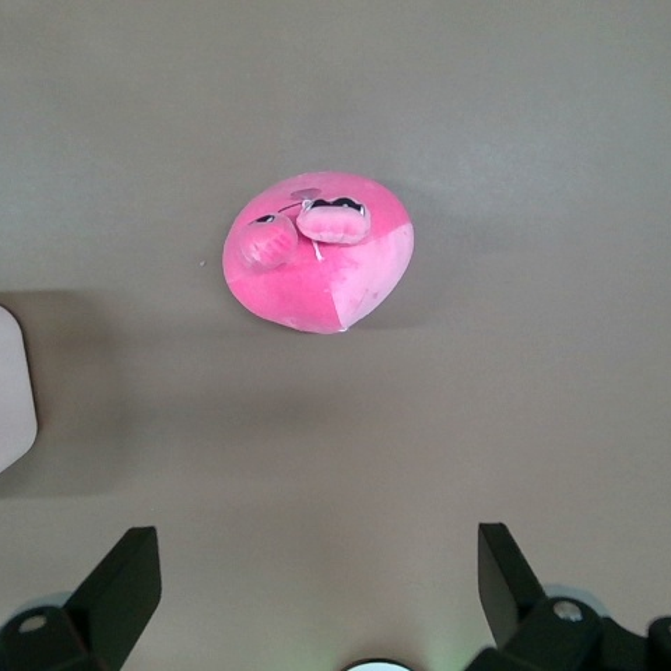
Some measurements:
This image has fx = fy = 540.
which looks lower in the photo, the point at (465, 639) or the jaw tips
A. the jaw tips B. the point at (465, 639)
B.

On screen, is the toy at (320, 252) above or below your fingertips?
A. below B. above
B.

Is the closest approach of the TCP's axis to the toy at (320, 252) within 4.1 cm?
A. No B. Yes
A.

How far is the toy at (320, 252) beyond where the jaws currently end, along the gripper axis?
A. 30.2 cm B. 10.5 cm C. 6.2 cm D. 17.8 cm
A.

